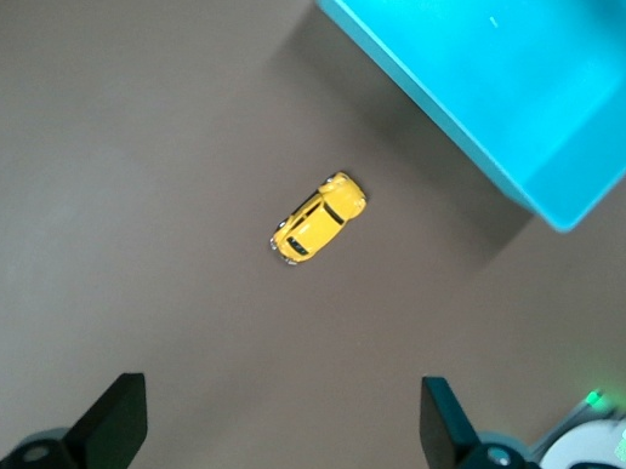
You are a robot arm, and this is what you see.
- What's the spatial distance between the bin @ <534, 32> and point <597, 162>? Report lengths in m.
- about 0.148 m
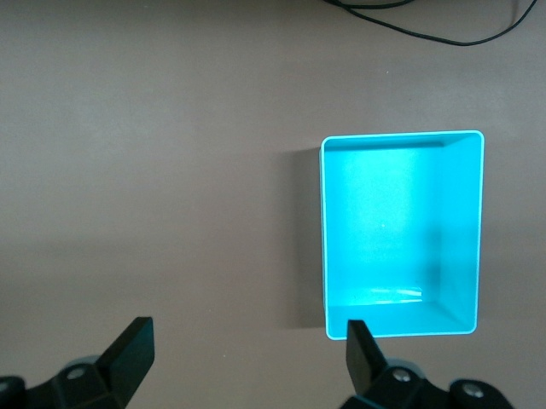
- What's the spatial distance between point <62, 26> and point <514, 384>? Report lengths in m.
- about 1.060 m
